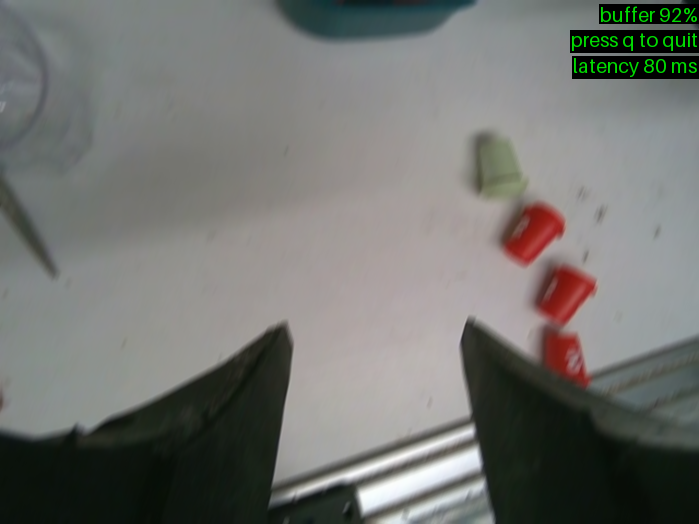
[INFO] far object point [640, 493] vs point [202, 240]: point [202, 240]
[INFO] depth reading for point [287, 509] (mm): 313
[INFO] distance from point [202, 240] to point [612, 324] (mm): 360
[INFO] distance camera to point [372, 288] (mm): 335
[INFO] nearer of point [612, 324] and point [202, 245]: point [202, 245]
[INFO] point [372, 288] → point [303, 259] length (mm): 59
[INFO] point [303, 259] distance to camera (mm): 323
